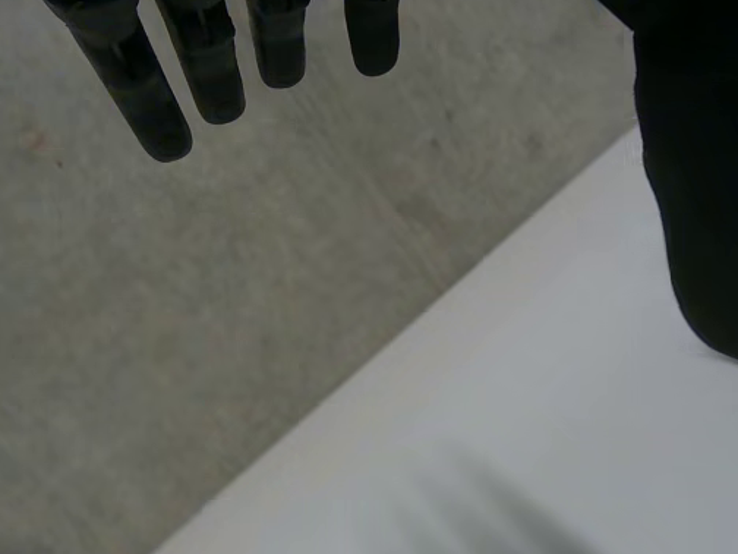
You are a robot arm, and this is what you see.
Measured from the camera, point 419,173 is 69 cm away.
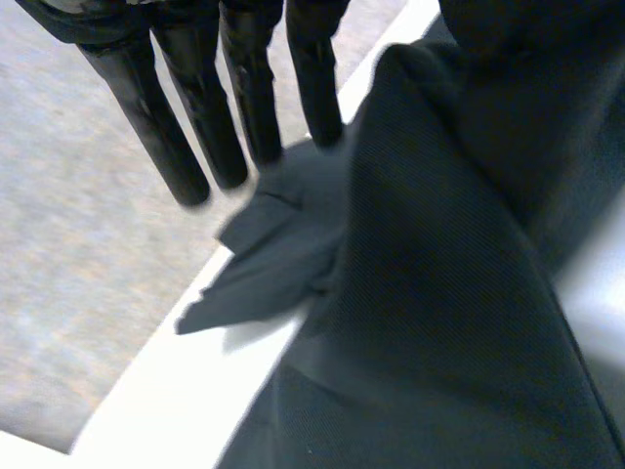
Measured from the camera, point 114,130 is 59 cm away.
